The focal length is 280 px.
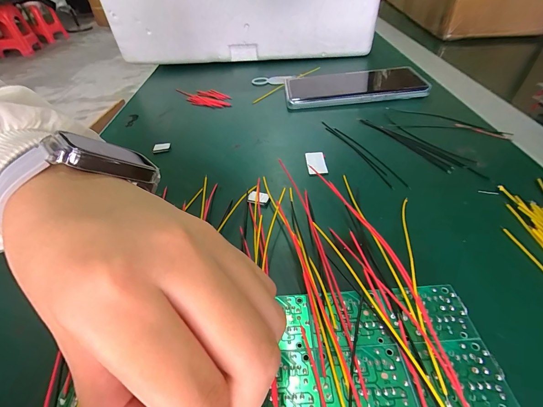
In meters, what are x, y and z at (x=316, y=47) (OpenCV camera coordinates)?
(0.068, -0.234, 0.413)

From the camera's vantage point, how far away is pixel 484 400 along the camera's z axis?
0.101 m

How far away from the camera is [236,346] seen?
8.0cm

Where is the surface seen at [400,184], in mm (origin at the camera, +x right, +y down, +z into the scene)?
(98, -15, 210)

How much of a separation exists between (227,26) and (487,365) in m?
0.456

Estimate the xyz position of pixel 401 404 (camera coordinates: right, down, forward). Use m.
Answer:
(0.048, 0.075, 0.103)

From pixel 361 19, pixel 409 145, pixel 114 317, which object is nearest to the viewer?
pixel 114 317

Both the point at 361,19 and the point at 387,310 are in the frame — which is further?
the point at 361,19

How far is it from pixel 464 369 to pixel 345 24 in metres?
0.418

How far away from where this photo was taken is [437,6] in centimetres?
60.8

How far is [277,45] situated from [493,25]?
402mm

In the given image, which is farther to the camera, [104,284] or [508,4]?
[508,4]

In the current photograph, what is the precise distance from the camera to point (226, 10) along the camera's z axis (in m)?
0.385

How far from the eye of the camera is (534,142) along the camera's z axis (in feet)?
0.785

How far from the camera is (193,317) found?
0.262 feet

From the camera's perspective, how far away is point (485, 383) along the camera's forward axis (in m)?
0.105

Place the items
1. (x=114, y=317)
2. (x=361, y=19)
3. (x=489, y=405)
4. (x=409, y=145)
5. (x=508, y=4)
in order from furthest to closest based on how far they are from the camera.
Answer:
(x=508, y=4)
(x=361, y=19)
(x=409, y=145)
(x=489, y=405)
(x=114, y=317)

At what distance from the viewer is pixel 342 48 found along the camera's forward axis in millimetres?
417

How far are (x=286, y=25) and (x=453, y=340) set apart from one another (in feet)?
1.354

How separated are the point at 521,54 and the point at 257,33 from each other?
0.477 metres

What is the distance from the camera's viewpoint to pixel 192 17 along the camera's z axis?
0.395 metres

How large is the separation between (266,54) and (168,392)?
0.449m

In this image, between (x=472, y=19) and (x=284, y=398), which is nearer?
(x=284, y=398)
